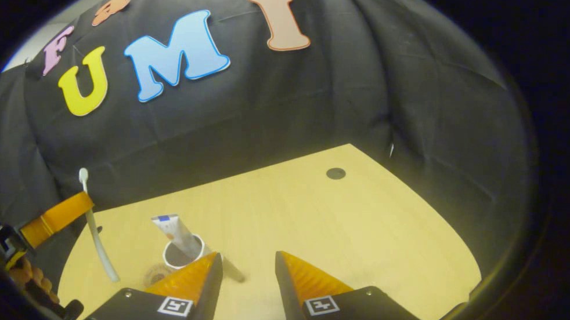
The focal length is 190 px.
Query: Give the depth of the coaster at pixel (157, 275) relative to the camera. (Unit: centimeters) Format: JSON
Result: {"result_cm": 25.4}
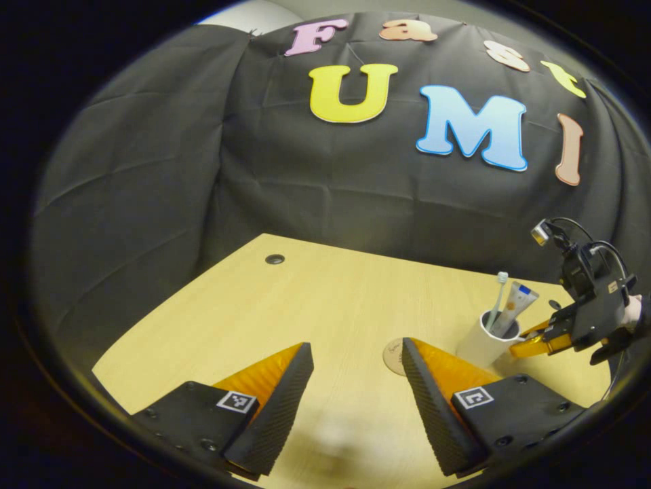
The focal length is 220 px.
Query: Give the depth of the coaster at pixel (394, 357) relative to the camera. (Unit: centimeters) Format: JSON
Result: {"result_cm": 36.4}
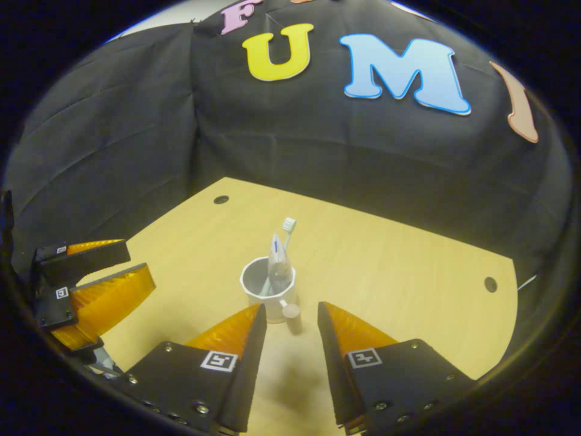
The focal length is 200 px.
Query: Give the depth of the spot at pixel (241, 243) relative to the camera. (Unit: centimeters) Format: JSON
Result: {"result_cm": 47.5}
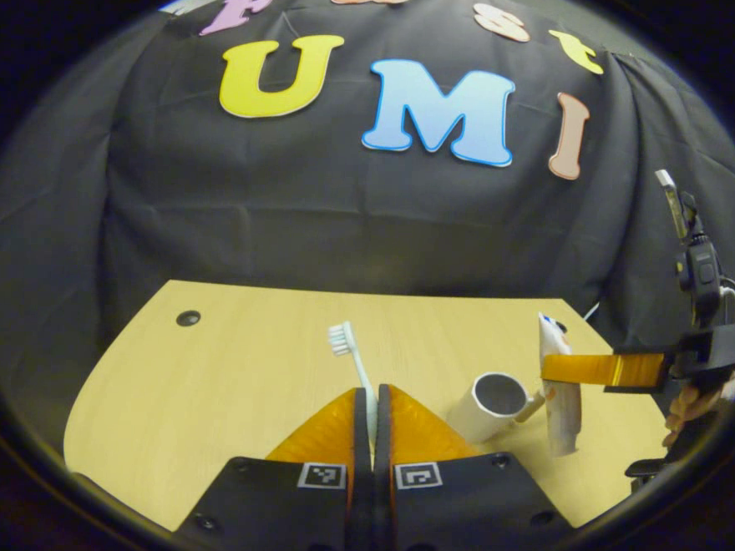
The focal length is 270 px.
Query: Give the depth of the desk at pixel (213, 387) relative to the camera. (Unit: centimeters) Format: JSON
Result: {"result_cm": 38.7}
